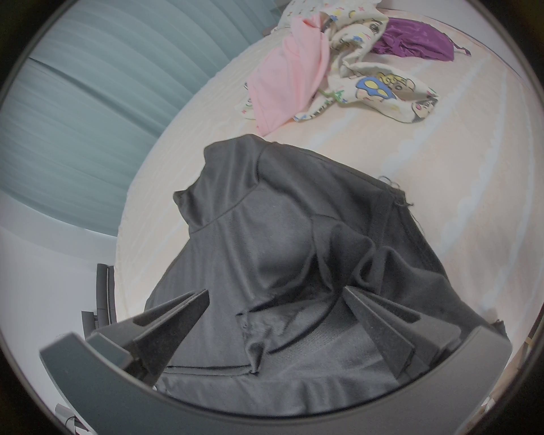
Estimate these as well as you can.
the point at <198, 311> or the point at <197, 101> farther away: The point at <197, 101>
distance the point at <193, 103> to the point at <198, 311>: 910 millimeters
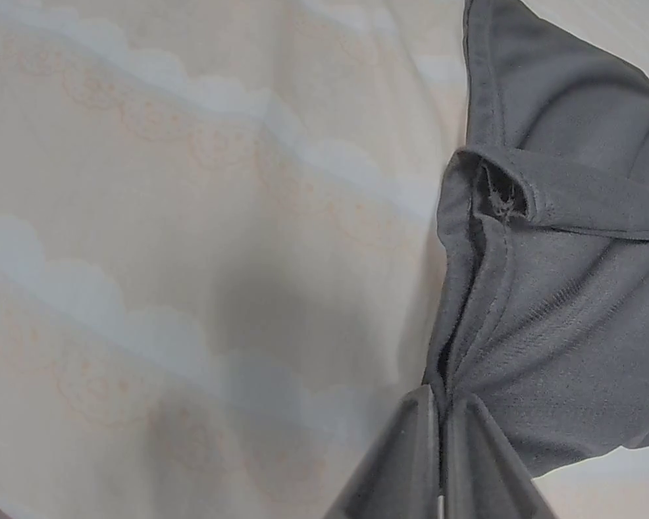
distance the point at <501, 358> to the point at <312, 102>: 115 millimeters
